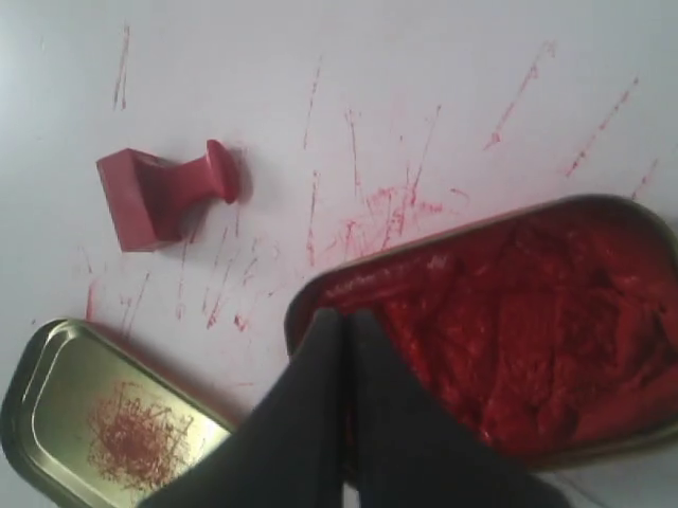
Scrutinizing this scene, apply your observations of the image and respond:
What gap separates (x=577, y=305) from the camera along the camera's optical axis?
0.571ft

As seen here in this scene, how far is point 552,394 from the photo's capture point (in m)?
0.176

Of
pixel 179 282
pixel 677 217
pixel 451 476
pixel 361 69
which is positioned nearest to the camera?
pixel 451 476

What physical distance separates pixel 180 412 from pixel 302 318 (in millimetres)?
83

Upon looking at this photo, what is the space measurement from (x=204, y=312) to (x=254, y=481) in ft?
0.560

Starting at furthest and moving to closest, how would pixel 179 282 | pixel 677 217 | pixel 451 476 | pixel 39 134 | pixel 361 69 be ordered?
pixel 39 134 > pixel 179 282 > pixel 361 69 > pixel 677 217 > pixel 451 476

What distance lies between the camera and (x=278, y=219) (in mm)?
213

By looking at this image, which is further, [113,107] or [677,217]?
[113,107]

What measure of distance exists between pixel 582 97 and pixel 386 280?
9.1cm

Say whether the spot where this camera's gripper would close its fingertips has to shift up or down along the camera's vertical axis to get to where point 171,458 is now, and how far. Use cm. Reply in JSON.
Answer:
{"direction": "down", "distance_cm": 6.5}

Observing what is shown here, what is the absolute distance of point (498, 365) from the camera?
0.600 feet

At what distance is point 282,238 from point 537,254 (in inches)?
3.82

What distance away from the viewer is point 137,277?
23.5 cm

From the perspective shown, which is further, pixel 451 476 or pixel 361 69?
pixel 361 69

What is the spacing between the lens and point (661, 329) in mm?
162

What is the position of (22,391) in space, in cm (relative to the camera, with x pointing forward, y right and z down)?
(25.5, -15.2, 7.6)

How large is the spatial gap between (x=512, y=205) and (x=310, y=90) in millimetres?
89

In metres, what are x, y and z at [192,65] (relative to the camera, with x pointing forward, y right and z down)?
(0.223, -0.062, -0.072)

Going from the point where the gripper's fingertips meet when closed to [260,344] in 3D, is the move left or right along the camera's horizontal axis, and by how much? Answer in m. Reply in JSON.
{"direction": "left", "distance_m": 0.034}

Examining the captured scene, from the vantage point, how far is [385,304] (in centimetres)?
18.9

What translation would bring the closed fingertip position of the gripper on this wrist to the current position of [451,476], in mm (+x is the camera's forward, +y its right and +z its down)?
(-58, 12, -5)

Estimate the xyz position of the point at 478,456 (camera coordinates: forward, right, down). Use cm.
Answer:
(6.7, 1.8, 2.8)

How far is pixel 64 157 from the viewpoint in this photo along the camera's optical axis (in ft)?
0.804

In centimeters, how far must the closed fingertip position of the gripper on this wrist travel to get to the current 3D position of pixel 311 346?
2.5

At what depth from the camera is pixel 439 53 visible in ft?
0.631

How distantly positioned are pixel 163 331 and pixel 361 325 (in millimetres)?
150

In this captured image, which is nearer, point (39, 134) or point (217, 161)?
point (217, 161)
